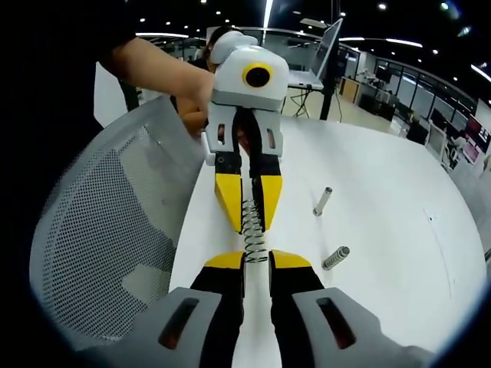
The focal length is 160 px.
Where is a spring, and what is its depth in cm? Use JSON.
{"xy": [251, 222], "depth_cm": 13.3}
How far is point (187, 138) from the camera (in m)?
0.33
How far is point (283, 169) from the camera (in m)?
0.34
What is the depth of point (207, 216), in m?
0.25
